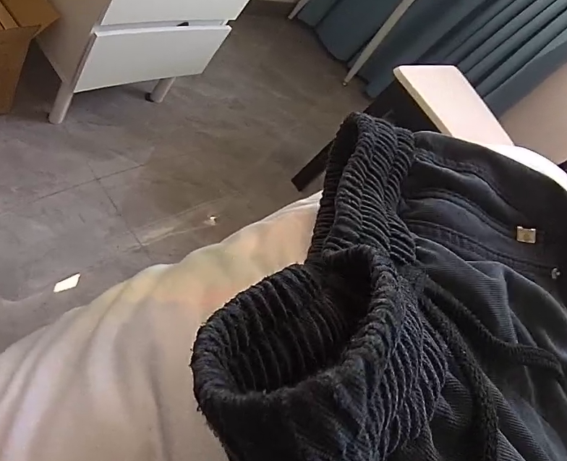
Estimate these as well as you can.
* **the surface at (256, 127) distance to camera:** 1476 mm
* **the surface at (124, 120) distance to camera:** 1222 mm
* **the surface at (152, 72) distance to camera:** 1149 mm
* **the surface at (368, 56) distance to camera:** 1882 mm
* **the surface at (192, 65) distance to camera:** 1217 mm
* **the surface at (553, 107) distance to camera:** 1654 mm
